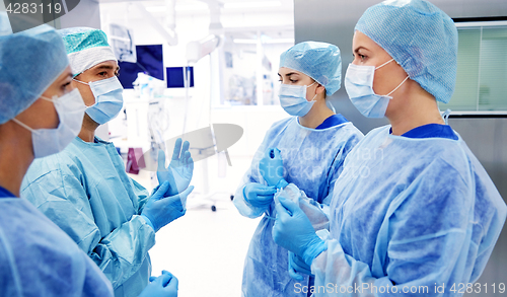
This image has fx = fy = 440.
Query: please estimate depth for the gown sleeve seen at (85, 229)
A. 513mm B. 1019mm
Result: B
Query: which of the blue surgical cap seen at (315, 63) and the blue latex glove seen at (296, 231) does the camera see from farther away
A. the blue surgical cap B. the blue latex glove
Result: A
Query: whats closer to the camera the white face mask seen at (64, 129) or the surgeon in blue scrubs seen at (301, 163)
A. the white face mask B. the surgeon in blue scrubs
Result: A
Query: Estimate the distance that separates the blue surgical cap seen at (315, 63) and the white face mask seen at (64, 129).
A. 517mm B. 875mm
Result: B
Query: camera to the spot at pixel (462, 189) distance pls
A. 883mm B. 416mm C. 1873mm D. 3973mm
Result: A
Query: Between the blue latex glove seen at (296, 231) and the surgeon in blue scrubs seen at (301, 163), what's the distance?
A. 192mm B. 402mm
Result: B
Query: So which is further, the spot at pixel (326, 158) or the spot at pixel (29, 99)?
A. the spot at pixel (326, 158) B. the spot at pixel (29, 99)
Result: A
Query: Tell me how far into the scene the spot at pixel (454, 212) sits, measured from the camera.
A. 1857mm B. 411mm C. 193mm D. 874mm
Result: D
